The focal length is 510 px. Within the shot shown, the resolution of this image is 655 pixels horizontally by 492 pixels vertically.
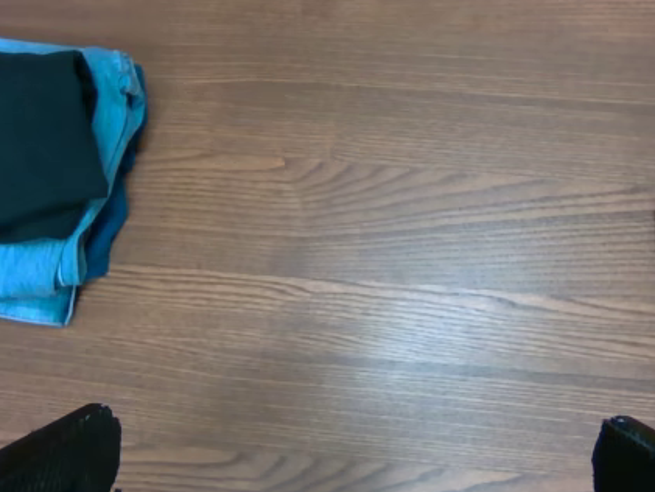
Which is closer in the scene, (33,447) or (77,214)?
(33,447)

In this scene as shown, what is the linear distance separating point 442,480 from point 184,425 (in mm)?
238

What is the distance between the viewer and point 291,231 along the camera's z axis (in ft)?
1.660

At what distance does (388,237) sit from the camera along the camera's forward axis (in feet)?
1.635

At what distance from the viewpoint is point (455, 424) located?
1.480 feet

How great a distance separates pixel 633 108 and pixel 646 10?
127mm

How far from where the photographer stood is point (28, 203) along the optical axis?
415mm

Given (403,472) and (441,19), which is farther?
(441,19)

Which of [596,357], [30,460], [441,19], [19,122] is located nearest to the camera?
[30,460]

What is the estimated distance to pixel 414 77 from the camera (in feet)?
1.776

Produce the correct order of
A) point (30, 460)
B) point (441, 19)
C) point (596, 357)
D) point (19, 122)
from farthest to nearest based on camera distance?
point (441, 19) → point (596, 357) → point (19, 122) → point (30, 460)

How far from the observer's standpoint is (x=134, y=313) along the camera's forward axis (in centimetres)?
49.4

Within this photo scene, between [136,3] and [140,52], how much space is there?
63mm

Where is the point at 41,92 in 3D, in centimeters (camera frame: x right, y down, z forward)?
(-22.5, -12.1, 41.5)

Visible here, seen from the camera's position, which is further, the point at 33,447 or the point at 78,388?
the point at 78,388

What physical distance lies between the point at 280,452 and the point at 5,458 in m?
0.413

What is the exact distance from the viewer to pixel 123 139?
46.7 centimetres

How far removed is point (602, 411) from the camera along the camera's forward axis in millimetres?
445

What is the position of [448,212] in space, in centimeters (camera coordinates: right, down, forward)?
(12.3, -3.3, 50.1)

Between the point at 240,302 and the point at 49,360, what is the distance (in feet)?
0.609

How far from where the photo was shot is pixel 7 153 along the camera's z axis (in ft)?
1.367

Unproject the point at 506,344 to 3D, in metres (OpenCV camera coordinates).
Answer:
(0.170, 0.093, 0.466)

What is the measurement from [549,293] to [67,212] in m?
0.437
